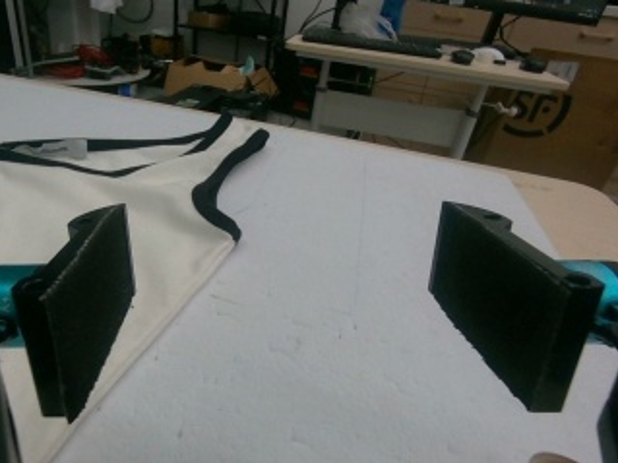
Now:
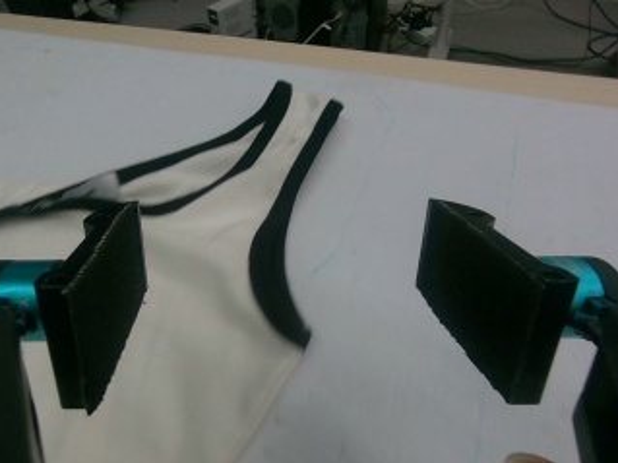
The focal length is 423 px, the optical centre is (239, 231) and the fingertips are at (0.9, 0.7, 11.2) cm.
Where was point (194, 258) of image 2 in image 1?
[148, 195]
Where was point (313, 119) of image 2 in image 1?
[246, 136]
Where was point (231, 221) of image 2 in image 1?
[175, 181]
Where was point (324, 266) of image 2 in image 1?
[245, 210]
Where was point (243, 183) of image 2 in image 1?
[187, 163]
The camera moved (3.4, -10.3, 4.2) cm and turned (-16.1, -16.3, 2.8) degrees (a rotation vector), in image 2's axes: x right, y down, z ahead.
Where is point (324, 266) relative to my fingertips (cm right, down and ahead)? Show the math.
Same point in image 1: (245, 210)
Lens distortion: small
With the camera's turn undone = (245, 210) rotated by (16.1, 16.3, -2.8) degrees = (370, 77)
Shift in y = 77 - 266 = -189 px
Pixels from centre = 77 - 231 = -154 px
Depth = (focal length * move down - pixels from centre * move ahead) / shift = (423 * (-10.3) - (-154) * 4.2) / (-189) = (-4356.9 - (-646.8)) / (-189) = -3710.1 / (-189) = 19.6 cm
Right of the camera = (x - centre x) * depth / focal length = (324 - 239) * 19.6 / 423 = 3.9 cm
Down from the camera = (y - centre y) * depth / focal length = (266 - 231) * 19.6 / 423 = 1.6 cm
Offset = (right, down, depth) - fingertips = (3.9, 1.6, 19.6) - (0.9, 0.7, 11.2) = (3.0, 0.9, 8.4) cm
Between the fingers? no
